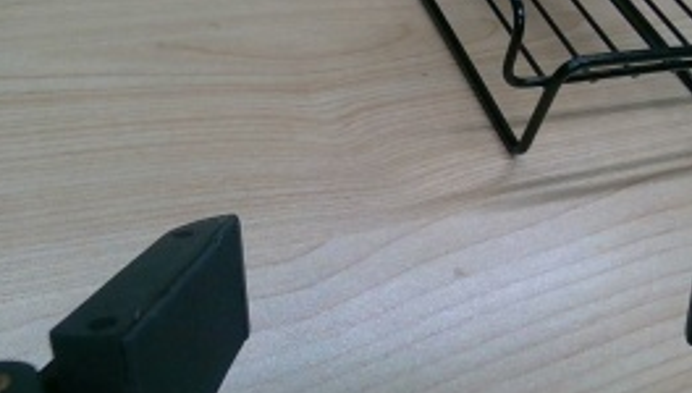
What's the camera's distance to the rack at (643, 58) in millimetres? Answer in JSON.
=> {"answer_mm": 172}
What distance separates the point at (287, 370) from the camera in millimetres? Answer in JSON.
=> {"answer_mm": 148}
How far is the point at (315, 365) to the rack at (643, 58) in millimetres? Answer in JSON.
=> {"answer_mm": 137}
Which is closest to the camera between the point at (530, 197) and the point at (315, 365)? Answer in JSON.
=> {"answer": "point at (315, 365)"}
